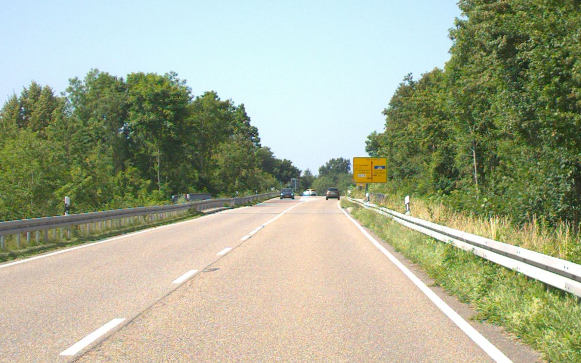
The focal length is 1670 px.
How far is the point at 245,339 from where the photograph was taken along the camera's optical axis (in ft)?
54.6

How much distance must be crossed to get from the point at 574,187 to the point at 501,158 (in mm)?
28328

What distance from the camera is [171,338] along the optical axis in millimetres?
16704

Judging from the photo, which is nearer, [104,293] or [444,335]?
[444,335]

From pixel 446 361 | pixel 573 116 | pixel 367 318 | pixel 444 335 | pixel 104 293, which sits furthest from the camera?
pixel 573 116

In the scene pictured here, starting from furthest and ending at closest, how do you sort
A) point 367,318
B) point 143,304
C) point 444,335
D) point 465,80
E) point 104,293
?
point 465,80 → point 104,293 → point 143,304 → point 367,318 → point 444,335

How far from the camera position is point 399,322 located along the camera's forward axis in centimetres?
1870

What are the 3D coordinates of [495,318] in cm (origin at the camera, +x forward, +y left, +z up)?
(1885, -232, -154)

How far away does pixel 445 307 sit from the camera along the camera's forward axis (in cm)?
2097

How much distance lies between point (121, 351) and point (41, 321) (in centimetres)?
362

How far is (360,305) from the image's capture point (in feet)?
70.2

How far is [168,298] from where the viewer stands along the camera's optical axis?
73.6 ft

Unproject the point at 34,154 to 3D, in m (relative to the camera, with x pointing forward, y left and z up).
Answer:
(71.86, 11.00, 1.14)

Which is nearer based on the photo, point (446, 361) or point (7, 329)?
point (446, 361)

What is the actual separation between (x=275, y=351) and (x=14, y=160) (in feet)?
206

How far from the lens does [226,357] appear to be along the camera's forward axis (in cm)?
1491

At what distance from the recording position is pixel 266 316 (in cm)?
1964

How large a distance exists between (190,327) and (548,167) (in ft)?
96.6

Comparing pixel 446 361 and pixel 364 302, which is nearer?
pixel 446 361

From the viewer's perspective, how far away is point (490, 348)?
1568 centimetres

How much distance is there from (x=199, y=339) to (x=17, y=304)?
5.48 meters

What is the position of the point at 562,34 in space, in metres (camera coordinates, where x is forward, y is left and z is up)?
(38.06, -6.23, 3.34)

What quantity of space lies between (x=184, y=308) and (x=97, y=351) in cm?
513
